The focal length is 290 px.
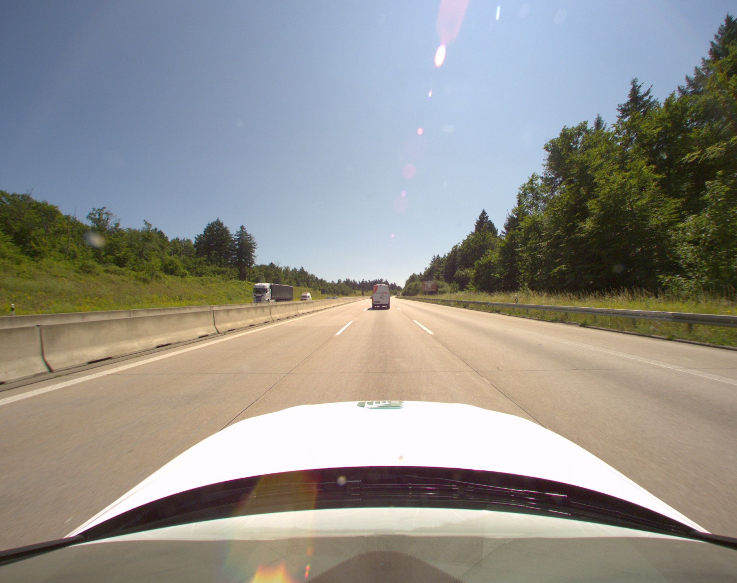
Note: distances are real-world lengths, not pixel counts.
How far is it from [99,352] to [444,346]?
8784 mm

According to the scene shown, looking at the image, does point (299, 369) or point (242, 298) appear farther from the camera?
point (242, 298)

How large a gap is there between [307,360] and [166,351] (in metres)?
4.55

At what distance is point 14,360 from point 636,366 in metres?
12.0

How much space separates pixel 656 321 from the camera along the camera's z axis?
992cm

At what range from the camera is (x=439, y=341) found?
8.94 m

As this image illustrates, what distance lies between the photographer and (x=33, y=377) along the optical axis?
224 inches

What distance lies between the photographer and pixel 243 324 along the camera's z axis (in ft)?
46.9

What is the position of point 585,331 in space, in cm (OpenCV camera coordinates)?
(809, 149, 1045)

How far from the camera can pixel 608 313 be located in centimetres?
1163

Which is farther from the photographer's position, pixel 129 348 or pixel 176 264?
pixel 176 264

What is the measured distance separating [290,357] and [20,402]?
4.16 metres

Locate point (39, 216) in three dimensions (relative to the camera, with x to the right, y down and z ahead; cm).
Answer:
(-6839, -1533, 6161)

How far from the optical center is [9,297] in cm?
2630

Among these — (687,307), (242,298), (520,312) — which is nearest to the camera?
(687,307)

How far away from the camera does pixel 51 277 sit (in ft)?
106

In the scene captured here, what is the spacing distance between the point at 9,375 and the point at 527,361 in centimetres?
1003

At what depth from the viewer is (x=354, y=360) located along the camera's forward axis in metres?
6.59

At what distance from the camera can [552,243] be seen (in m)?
32.7

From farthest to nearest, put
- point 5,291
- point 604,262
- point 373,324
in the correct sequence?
point 5,291 → point 604,262 → point 373,324

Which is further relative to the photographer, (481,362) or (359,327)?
(359,327)

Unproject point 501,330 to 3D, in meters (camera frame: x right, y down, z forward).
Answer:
(5.28, 1.54, 11.16)

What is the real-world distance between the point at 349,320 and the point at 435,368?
11.9 metres
